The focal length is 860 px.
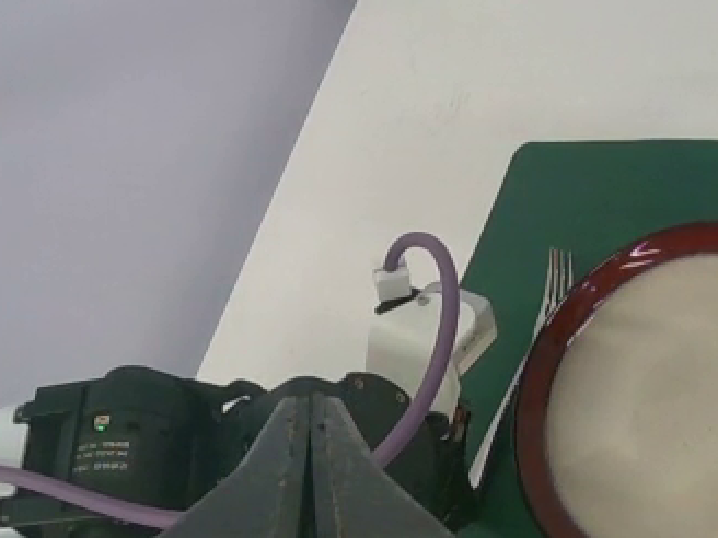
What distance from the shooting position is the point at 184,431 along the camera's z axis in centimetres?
36.7

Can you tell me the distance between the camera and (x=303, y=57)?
1055mm

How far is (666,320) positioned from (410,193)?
315mm

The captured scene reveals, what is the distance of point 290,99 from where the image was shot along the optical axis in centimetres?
105.4

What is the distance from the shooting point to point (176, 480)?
1.168 ft

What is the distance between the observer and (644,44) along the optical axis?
60.1cm

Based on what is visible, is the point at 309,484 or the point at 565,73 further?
the point at 565,73

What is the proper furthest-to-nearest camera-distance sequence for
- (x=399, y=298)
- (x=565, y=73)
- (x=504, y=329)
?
(x=565, y=73) > (x=504, y=329) > (x=399, y=298)

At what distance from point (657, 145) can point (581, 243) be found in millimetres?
77

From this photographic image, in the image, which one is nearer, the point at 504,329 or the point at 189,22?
the point at 504,329

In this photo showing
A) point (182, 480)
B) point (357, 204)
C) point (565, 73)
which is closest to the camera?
point (182, 480)

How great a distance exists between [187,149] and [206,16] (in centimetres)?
15.3

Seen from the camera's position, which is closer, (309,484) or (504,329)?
(309,484)

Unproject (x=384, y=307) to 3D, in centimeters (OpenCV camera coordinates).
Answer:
(1.2, 2.0, 43.7)

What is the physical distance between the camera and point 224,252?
1034 millimetres

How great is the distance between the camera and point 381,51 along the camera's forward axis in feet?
2.955

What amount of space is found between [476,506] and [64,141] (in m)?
0.616

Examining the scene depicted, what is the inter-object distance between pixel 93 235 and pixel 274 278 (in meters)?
0.222

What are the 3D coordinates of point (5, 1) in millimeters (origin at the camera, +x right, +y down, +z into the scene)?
(-362, -274, 869)

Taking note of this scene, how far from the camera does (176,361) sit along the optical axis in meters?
1.012

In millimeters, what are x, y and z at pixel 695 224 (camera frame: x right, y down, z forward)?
(185, -24, 482)

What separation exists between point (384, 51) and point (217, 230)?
294mm

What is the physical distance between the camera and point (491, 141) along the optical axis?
2.276 ft
